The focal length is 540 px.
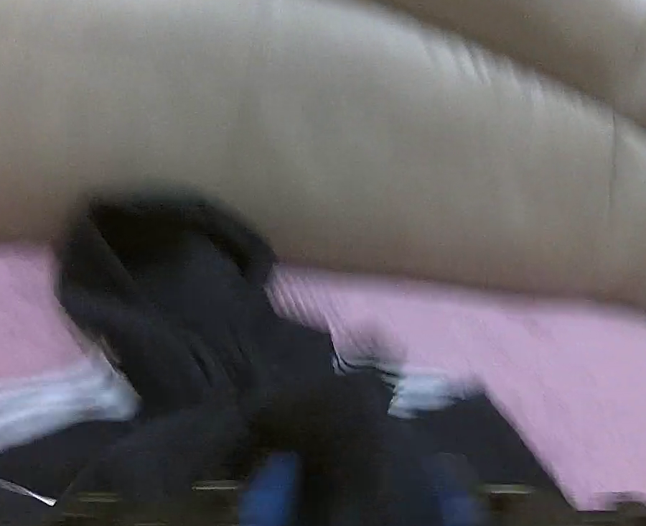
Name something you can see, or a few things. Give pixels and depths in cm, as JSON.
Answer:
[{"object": "hoodie", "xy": [192, 327], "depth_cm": 43.0}]

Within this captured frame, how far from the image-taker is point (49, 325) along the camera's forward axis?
0.429 meters

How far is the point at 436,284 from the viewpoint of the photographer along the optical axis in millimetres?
736

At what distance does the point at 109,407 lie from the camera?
1.164ft

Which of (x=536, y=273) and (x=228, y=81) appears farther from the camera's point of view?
(x=536, y=273)

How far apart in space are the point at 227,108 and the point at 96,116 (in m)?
0.138

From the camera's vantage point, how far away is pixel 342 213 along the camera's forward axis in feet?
2.084

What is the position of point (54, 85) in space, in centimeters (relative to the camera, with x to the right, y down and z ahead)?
(-26.9, -18.6, 47.6)

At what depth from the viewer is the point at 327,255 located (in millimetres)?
651

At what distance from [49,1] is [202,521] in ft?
1.842

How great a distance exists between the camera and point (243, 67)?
1.812ft

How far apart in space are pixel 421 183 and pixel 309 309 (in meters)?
0.220

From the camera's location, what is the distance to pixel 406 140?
0.647 m

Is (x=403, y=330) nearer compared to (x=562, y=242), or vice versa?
(x=403, y=330)

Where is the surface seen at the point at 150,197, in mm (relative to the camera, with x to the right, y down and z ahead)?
(-169, -67, 511)

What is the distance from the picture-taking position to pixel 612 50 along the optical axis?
0.770m

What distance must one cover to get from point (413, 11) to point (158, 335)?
20.17 inches

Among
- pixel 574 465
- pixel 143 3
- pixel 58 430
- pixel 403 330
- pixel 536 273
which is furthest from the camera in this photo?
pixel 536 273
